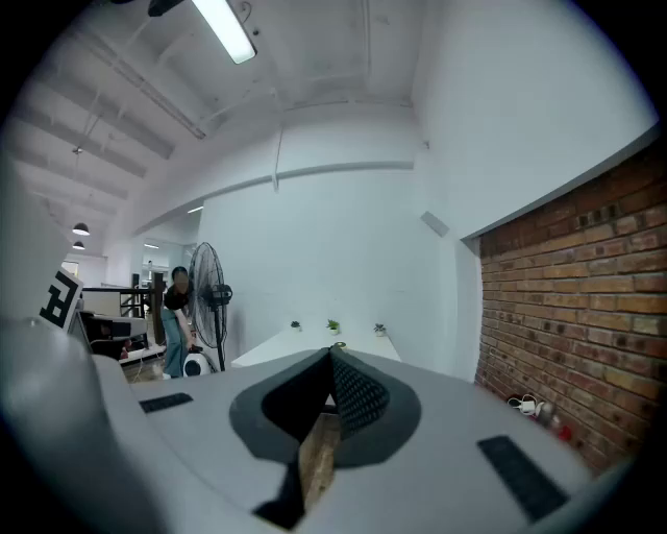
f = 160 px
camera-to-spot at (316, 335) distance (cm) = 106.8
sensor-to-spot at (388, 275) distance (cm) = 109.0
range to the spot at (327, 233) (cm) = 119.0
farthest of the spot at (446, 145) and the spot at (271, 201) = spot at (271, 201)
est. distance the spot at (469, 307) to the spot at (271, 201) (cm) = 175.1
the spot at (469, 307) distance from viewpoint (cm) = 83.5
